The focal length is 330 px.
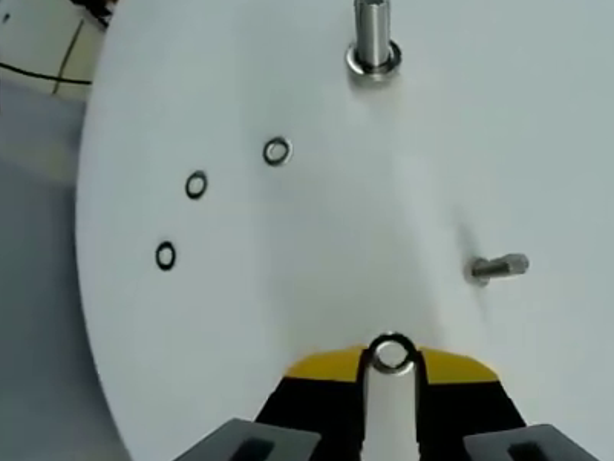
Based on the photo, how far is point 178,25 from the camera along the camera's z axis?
10.09 inches

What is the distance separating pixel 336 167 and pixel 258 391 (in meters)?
0.143

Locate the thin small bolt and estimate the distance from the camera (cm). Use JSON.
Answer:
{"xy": [498, 267], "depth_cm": 12.4}

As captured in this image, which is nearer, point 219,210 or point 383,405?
point 383,405

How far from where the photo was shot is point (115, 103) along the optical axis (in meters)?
0.253

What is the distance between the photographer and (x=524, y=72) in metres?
0.174

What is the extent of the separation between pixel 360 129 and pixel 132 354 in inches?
8.85

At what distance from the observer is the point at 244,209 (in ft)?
0.657

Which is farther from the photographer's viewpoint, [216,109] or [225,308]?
[216,109]

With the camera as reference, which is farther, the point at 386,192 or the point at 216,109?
the point at 216,109

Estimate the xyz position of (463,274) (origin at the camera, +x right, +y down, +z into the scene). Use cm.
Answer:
(8.5, 2.6, 16.4)

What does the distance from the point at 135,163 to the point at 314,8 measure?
18.8 cm

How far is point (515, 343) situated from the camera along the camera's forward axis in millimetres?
150

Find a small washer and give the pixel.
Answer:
(392, 357)

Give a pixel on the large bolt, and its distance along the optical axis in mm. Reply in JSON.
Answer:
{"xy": [369, 31], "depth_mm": 151}

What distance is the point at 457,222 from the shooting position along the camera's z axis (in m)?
0.170

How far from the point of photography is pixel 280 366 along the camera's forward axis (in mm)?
179

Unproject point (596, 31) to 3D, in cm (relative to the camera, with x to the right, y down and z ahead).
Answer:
(25.1, -18.4, 16.4)

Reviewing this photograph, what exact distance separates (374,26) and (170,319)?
21.5cm

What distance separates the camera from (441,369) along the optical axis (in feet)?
0.286
